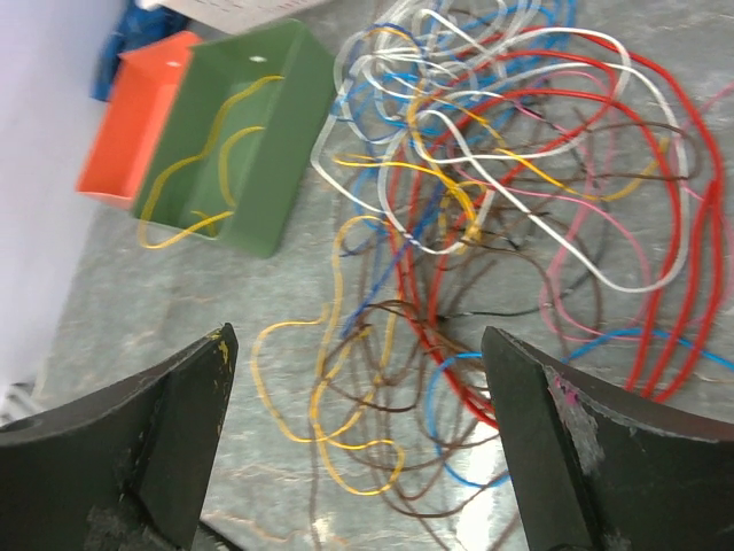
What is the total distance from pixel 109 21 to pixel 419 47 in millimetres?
648

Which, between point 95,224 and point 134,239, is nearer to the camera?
point 134,239

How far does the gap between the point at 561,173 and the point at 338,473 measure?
243 mm

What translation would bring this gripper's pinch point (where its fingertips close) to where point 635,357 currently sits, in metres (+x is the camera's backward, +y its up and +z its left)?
(-0.074, -0.020, -0.138)

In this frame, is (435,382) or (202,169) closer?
(435,382)

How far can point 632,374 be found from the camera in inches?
8.67

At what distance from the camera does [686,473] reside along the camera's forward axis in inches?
2.21

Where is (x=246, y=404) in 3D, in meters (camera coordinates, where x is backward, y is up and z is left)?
(-0.377, -0.108, 0.100)

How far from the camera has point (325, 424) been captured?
0.324 m

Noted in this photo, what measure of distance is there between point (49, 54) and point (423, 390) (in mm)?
774

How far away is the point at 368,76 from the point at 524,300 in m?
0.250

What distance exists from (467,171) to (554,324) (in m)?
0.116

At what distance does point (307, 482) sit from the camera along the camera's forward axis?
1.050ft

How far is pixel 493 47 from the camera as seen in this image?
0.319 metres

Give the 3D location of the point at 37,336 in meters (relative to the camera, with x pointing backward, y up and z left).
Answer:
(-0.697, -0.095, 0.516)

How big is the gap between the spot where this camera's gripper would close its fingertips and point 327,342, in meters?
0.199

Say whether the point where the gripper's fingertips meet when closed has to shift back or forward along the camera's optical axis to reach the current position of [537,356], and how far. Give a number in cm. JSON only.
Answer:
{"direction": "back", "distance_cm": 3.6}

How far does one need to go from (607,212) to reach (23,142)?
2.581 ft

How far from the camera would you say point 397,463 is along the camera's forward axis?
0.284 metres

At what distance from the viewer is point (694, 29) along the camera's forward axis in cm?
25.1

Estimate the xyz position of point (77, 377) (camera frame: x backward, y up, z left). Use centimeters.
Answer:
(-56.7, -12.8, 36.8)

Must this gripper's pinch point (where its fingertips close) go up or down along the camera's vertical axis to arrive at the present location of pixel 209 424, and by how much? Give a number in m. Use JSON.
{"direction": "down", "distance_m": 0.020}

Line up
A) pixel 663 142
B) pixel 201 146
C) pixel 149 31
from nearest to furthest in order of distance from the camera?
1. pixel 663 142
2. pixel 201 146
3. pixel 149 31

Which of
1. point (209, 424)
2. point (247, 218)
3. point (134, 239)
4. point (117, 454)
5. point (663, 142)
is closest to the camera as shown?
point (117, 454)

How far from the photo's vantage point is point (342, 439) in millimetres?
313

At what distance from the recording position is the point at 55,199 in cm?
70.2
